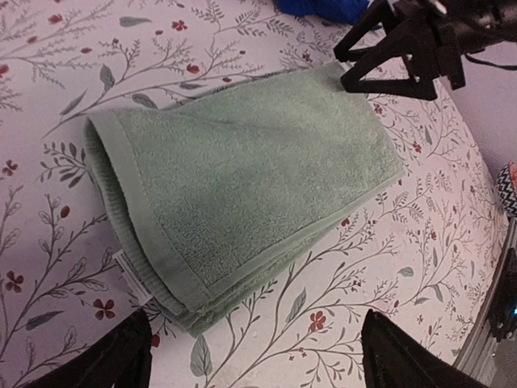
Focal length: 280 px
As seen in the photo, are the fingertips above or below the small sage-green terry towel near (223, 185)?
below
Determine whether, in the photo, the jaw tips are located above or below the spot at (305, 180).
below
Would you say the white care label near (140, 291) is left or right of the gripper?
left
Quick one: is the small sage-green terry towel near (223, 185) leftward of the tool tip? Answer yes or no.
yes
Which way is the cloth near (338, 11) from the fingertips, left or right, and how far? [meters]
0.114 meters right
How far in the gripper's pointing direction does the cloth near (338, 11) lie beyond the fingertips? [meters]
around 0.335 meters
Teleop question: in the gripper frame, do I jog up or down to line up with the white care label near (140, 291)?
down
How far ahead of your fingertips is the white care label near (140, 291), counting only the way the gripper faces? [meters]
around 0.038 meters
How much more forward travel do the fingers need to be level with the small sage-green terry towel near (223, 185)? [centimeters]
around 9.2 centimeters
